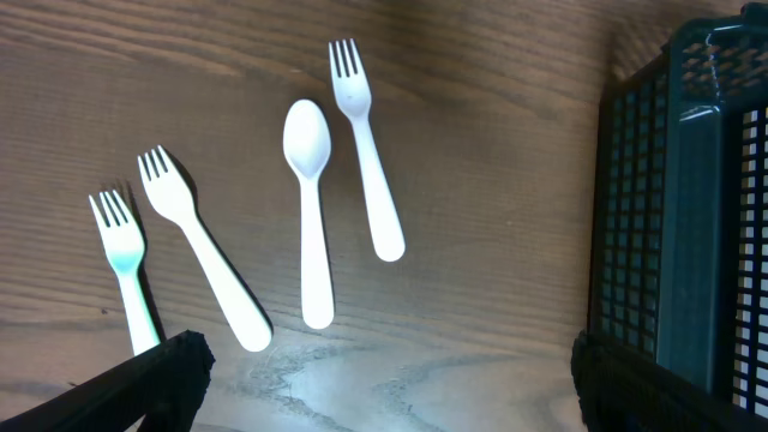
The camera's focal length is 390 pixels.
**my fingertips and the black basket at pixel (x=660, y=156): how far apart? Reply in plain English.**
The black basket sits 22.0 centimeters from the gripper's fingertips.

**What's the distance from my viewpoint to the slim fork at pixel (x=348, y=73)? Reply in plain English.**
Relative to the camera, the slim fork at pixel (x=348, y=73) sits at a depth of 28.2 centimeters.

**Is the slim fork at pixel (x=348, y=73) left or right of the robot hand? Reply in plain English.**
The side of the gripper that the slim fork at pixel (x=348, y=73) is on is the left.

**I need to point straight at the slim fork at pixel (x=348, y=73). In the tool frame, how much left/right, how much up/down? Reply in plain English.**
The sideways and vertical offset from the gripper's axis to the slim fork at pixel (x=348, y=73) is 2.8 centimeters to the left and 4.1 centimeters up.

